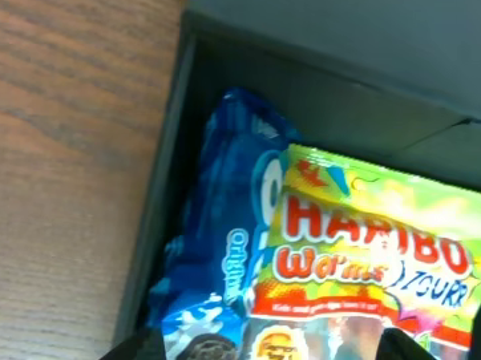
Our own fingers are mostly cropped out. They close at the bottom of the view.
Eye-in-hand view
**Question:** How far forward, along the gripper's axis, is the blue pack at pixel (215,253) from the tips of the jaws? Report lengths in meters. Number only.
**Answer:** 0.074

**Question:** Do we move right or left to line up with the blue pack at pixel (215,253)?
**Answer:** left

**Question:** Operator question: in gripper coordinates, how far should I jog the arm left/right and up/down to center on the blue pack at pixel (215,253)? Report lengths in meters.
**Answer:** left by 0.020, down by 0.022

